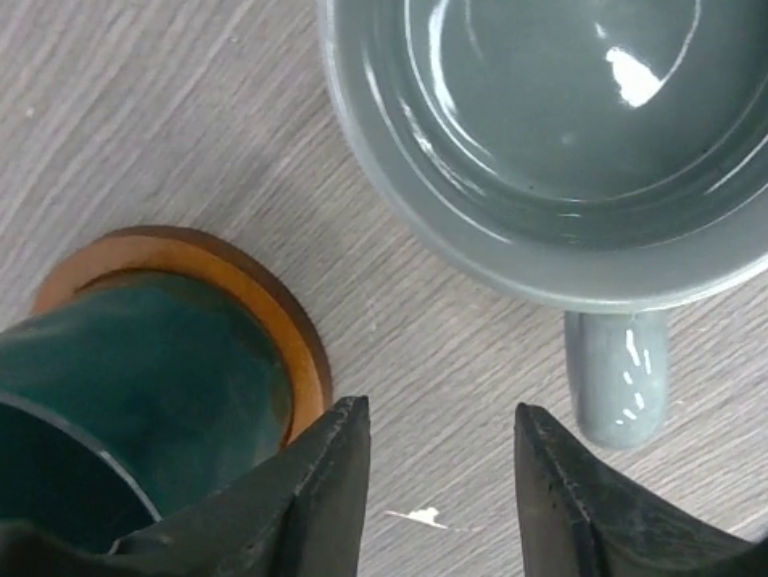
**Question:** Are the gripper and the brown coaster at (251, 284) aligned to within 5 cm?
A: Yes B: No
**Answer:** B

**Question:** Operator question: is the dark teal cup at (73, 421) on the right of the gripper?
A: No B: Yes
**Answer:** A

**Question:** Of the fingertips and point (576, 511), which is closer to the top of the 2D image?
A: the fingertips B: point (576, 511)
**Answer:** A

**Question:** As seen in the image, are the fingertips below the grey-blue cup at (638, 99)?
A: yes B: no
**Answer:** A

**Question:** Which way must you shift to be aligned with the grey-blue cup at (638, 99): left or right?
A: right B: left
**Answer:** A

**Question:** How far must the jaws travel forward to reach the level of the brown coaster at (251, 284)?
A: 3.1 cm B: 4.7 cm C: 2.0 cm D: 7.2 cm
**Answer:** D

